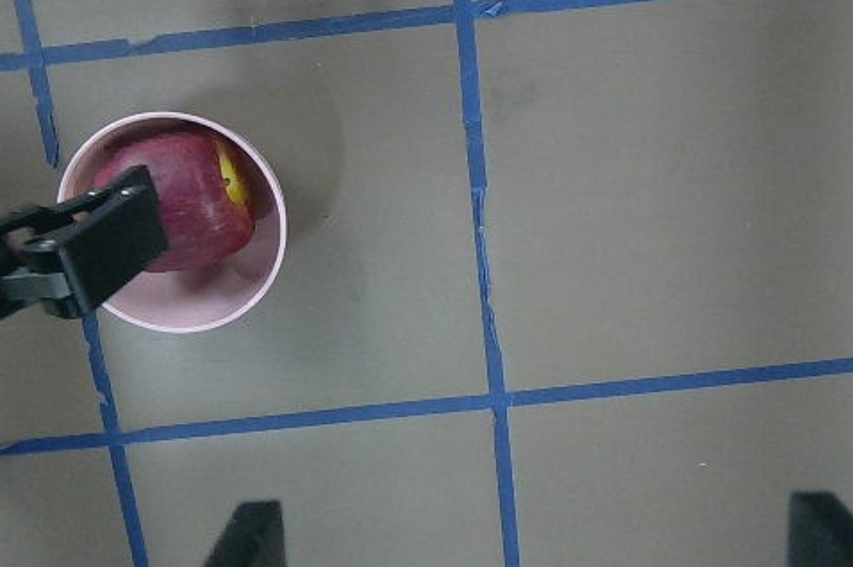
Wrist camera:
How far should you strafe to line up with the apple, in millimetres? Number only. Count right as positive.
-156

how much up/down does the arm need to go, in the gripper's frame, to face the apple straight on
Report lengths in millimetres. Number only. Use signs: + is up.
58

